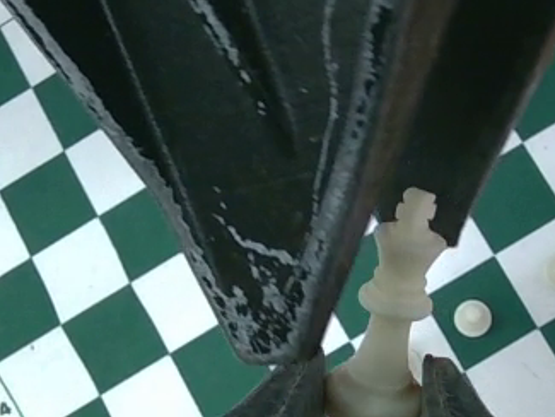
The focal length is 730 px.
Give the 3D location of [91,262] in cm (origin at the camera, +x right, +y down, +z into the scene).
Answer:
(-8.4, 2.6, 35.8)

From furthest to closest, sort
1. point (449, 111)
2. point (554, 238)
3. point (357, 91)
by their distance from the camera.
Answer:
point (554, 238) > point (449, 111) > point (357, 91)

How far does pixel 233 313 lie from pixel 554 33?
6.8 centimetres

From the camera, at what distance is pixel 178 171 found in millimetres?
102

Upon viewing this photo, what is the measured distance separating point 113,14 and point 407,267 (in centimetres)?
6.2

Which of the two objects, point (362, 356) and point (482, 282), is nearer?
point (362, 356)

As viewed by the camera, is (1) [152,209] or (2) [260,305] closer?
(2) [260,305]

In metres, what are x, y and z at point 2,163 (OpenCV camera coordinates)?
(-0.128, -0.020, 0.380)

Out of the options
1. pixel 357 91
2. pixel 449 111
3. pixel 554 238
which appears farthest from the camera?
pixel 554 238

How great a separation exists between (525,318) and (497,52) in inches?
8.17

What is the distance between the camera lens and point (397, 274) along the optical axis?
0.127 m

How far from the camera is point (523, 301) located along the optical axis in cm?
30.5

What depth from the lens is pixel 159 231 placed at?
0.353 m

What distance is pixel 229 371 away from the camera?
1.086ft

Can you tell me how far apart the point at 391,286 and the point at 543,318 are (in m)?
0.202

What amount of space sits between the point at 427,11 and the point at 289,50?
1.7 centimetres

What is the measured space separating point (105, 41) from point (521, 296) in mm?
250

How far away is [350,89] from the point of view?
0.261 ft

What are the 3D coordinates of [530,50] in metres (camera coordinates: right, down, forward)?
(0.042, -0.026, 0.119)

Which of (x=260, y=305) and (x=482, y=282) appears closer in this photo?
(x=260, y=305)

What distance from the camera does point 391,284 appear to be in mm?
127

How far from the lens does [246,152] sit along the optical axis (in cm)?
9.3

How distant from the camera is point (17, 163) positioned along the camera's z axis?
0.378 m
